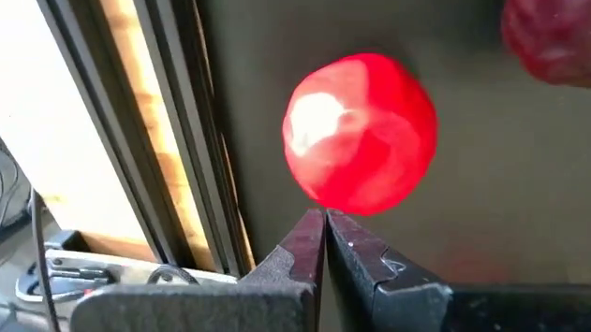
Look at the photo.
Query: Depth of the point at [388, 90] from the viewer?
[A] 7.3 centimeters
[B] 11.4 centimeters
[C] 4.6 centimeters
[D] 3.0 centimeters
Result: [B]
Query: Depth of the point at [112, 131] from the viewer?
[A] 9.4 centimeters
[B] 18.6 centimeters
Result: [B]
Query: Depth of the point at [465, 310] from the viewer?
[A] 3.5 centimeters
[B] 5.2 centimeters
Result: [A]
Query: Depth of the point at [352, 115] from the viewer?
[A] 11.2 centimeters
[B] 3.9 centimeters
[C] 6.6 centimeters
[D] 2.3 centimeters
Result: [A]
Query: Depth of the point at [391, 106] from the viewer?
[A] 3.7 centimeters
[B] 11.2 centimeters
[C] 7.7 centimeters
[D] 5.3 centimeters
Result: [B]
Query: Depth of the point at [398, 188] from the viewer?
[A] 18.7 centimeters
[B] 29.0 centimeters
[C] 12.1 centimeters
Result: [C]
